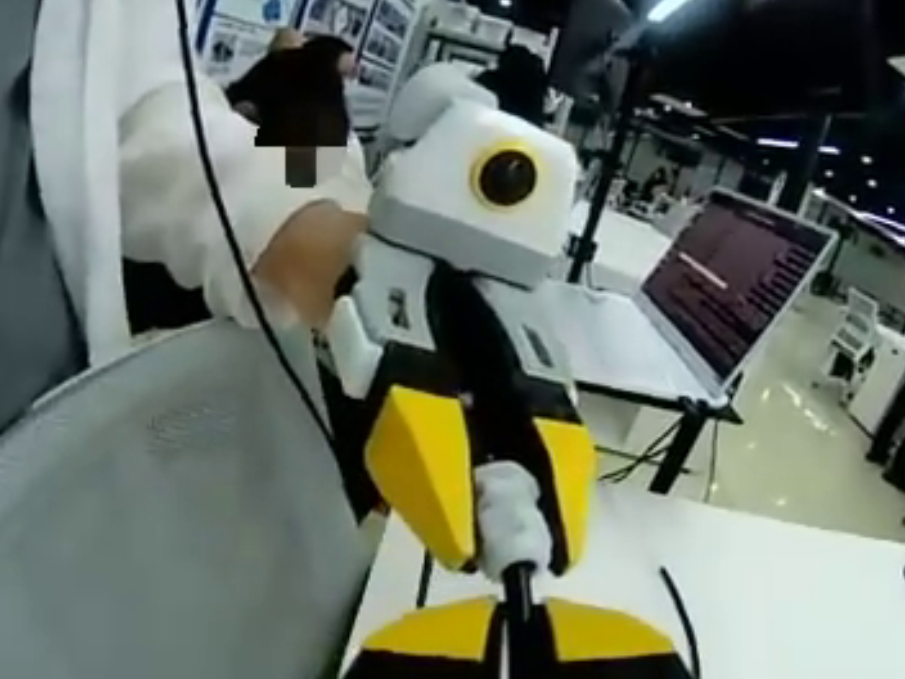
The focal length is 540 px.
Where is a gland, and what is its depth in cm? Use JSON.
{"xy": [507, 513], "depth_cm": 12.9}
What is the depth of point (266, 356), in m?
0.326
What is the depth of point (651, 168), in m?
4.728
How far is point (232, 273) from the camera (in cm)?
26.9
